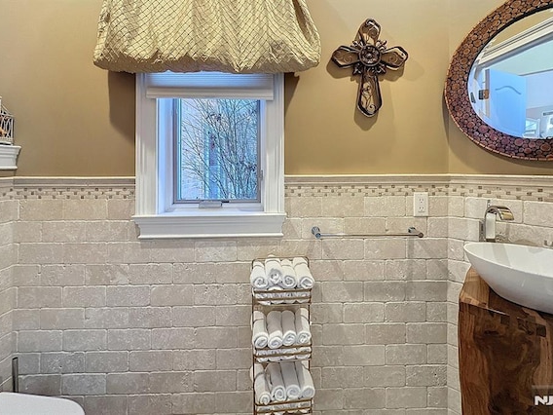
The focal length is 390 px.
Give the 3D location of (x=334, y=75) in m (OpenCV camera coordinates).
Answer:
(0.29, -0.65, 1.91)

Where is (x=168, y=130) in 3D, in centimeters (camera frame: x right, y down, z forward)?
(-55, -40, 201)

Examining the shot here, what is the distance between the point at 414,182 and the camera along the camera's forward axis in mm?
1925

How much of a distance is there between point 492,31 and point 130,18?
159 centimetres

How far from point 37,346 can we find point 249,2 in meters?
1.86

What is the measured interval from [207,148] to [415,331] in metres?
1.42

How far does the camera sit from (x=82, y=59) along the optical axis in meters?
1.86

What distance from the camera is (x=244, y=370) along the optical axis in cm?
193

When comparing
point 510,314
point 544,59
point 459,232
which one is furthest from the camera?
point 459,232

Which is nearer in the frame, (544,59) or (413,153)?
(544,59)

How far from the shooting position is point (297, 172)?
6.30 ft

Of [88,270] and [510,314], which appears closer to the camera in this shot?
[510,314]

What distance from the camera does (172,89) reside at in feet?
6.05

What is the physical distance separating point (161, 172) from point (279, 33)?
879 mm

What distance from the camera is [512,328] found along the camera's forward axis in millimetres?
1251

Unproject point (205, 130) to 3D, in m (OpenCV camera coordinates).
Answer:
(-0.37, -0.41, 2.06)

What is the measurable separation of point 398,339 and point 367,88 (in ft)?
4.15

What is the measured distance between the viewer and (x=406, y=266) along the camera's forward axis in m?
1.94

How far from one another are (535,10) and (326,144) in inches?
41.0

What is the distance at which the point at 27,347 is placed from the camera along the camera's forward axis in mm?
1878

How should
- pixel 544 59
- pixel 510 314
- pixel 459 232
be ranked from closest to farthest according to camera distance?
1. pixel 510 314
2. pixel 544 59
3. pixel 459 232

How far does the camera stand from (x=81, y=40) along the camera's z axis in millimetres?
1853

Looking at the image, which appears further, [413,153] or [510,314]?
[413,153]
